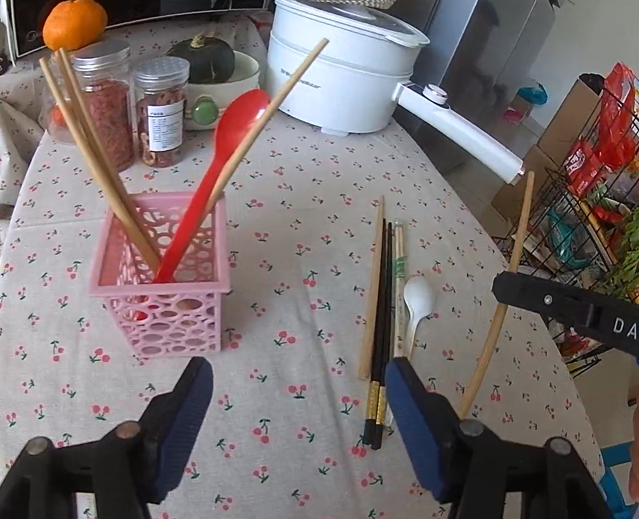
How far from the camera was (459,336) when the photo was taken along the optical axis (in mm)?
306

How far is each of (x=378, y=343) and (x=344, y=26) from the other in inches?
13.95

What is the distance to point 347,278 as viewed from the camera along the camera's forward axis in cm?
31.6

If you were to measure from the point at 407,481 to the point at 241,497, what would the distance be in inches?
4.94

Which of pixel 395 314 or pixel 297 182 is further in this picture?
pixel 297 182

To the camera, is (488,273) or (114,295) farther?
(488,273)

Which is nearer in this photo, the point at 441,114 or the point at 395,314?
the point at 395,314

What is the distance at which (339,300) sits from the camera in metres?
0.298

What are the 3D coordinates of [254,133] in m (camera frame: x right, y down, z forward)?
(-0.036, -0.074, 0.180)

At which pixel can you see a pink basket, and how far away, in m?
(167, 312), 0.178 m

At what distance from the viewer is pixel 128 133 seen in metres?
0.300

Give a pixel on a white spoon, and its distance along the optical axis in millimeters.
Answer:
(416, 302), 303 millimeters

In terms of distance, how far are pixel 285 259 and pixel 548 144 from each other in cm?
103.6

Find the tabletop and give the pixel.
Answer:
(290, 480)

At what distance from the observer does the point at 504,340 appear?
31.8 centimetres

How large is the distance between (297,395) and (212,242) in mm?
129

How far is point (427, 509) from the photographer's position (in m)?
0.194

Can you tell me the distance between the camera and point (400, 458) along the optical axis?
8.58 inches

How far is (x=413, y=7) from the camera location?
47.6 centimetres

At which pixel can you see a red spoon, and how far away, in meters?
[195, 210], 0.189 meters

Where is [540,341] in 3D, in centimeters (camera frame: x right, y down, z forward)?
(27.2, 9.4, 32.9)
